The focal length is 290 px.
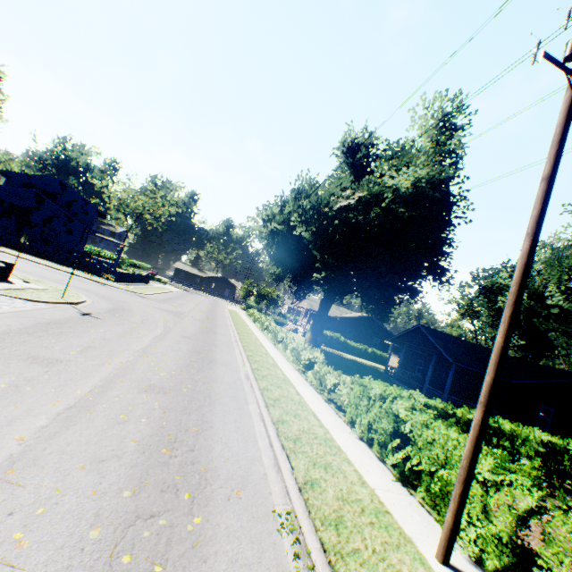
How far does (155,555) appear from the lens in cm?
334

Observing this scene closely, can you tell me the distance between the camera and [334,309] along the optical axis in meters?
48.4

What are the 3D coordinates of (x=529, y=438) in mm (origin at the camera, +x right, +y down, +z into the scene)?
(10072, 6302, 11828)

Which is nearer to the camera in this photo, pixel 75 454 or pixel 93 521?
pixel 93 521

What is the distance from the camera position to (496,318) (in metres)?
33.0

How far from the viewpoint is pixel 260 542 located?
402 cm

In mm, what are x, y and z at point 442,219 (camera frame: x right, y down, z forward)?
(15699, -6664, 28625)

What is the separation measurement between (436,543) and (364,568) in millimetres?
2067

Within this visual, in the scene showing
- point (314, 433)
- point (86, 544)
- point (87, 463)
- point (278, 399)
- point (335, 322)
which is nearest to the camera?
point (86, 544)

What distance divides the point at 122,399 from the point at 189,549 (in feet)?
13.2

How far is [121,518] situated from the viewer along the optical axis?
12.0ft

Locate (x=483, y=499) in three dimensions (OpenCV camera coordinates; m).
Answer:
(3.64, 3.92, 5.25)

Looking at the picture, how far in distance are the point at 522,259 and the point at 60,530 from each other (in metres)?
7.76

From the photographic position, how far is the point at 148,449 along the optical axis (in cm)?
518

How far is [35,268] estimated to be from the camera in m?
21.2

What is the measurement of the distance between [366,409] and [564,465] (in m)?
9.73

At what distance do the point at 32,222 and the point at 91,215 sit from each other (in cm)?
1144

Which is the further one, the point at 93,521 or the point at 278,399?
the point at 278,399

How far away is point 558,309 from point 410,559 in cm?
3531

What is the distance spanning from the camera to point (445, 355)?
2083cm

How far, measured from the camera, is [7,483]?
141 inches

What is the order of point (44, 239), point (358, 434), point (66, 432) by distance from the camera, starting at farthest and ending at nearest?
point (44, 239), point (358, 434), point (66, 432)

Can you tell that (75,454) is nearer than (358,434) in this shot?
Yes
